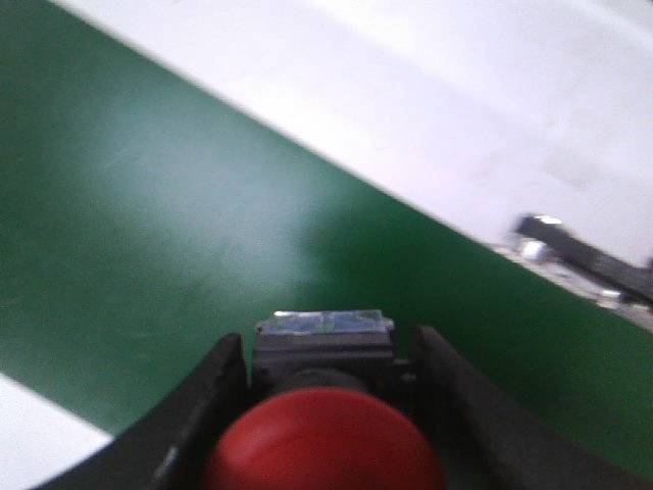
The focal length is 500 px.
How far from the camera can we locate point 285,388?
0.310 feet

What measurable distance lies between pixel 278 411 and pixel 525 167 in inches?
8.99

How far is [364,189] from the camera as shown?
0.198 meters

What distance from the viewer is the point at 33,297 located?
8.31 inches

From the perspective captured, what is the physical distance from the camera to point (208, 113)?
0.661 ft

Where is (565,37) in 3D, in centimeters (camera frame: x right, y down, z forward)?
(12.4, -10.4, 26.6)

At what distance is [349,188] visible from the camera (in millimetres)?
199

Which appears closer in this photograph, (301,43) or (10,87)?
(10,87)

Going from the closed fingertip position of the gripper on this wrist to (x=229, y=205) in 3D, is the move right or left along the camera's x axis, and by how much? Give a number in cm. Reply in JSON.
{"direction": "left", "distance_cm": 4.2}

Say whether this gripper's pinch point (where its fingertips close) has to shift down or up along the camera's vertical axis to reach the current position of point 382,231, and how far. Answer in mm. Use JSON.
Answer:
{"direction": "up", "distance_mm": 33}

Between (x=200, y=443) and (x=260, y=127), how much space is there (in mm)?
147

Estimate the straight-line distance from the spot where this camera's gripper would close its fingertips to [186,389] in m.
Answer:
0.039

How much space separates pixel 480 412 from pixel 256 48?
240mm

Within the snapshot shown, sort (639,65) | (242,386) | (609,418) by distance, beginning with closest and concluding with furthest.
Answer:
1. (242,386)
2. (609,418)
3. (639,65)

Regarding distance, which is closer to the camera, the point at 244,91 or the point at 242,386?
the point at 242,386

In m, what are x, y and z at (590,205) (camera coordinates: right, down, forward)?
(0.137, -0.015, 0.265)

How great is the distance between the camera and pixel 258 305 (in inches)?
8.04

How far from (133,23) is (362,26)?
122 millimetres

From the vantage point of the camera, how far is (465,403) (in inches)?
3.19

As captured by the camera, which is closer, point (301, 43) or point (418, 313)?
point (418, 313)

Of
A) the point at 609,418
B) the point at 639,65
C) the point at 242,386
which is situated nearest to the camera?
the point at 242,386

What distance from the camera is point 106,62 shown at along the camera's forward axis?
0.203 metres

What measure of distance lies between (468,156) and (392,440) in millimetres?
215

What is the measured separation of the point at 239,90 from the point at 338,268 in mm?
126

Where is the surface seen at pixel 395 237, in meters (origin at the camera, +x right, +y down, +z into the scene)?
(0.026, 0.001, 0.199)

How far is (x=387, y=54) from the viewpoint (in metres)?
0.271

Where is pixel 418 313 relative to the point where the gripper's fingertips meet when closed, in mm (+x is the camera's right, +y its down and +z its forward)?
(35, 0, 83)
